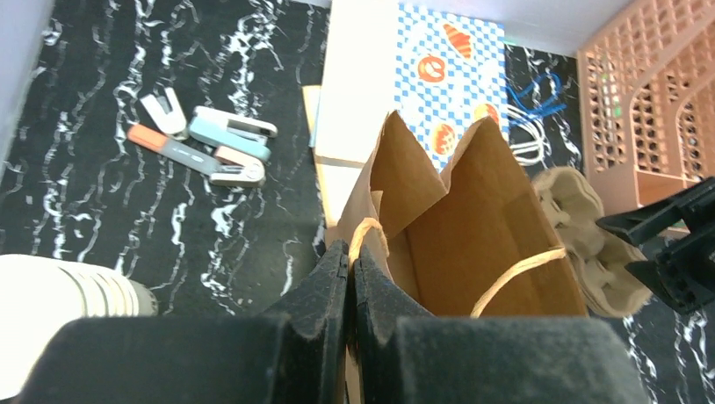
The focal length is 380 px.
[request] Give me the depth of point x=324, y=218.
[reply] 50.9 centimeters, roughly.
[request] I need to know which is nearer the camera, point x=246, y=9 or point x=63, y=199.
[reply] Point x=63, y=199 is the nearer one.
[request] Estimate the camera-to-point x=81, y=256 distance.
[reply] Depth: 44.0 centimeters.
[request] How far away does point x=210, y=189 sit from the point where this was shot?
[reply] Maybe 48.8 centimeters.
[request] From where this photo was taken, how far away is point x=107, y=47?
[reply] Point x=107, y=47 sits about 50.6 centimeters away.
